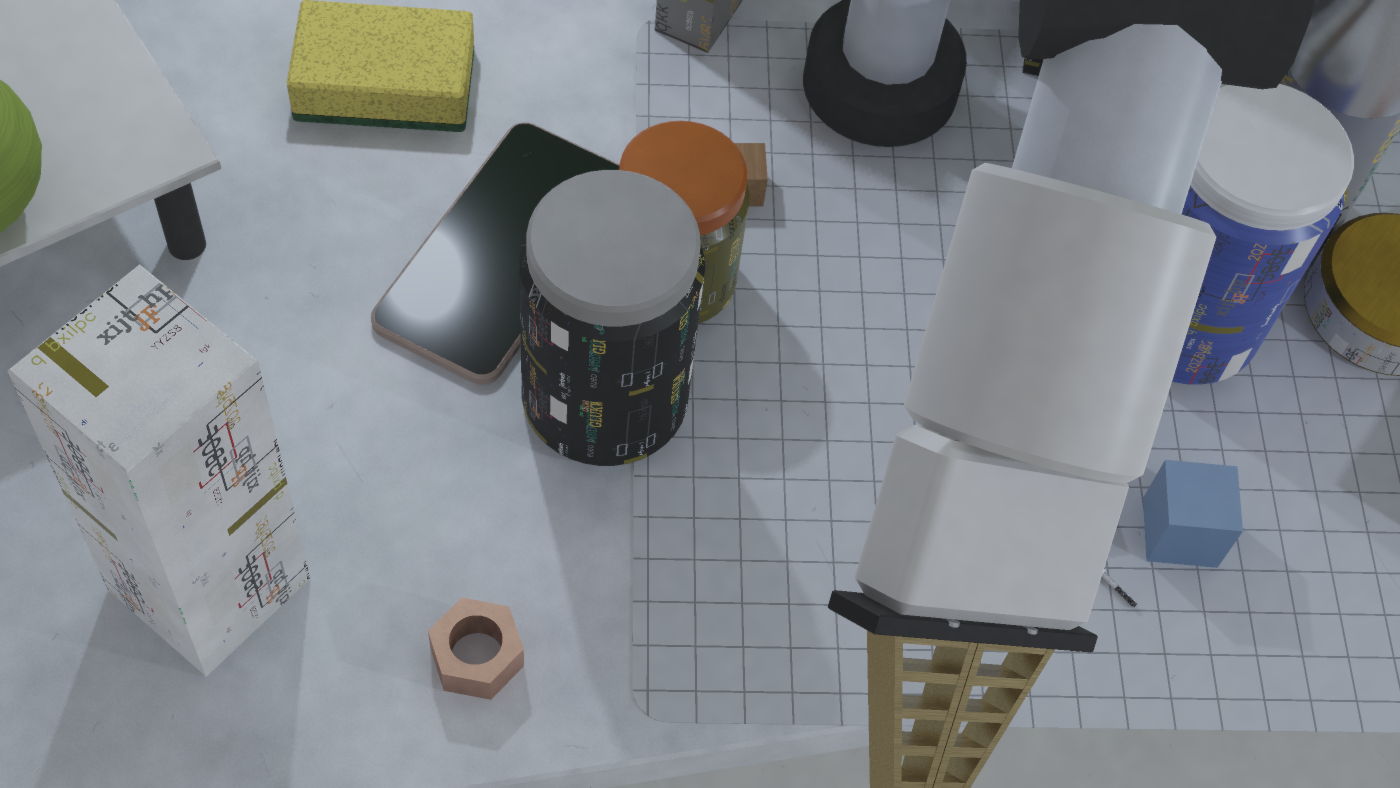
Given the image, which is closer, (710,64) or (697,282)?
(697,282)

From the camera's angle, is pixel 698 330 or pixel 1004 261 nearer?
pixel 1004 261

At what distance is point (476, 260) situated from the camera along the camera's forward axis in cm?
100.1

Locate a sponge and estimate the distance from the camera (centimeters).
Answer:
(381, 66), 103.1 centimeters

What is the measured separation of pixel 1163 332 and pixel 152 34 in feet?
2.31

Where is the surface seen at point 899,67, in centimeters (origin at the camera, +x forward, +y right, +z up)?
(103.3, 10.6, 17.4)

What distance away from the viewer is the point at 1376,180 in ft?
3.54

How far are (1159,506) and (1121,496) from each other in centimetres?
35.3

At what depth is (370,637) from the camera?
0.90 m

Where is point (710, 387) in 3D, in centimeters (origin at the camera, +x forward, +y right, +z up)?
(98.1, 0.5, 0.3)

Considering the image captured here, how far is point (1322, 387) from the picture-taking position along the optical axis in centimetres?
100.7

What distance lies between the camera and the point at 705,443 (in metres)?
0.96

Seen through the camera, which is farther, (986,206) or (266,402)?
(266,402)

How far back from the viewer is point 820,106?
1061 mm

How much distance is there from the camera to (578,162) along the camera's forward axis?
1.04m

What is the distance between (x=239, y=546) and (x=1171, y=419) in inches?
18.48

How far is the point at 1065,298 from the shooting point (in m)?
0.54

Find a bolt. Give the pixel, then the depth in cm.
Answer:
(1118, 589), 93.6 cm

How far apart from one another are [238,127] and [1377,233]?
0.61 meters
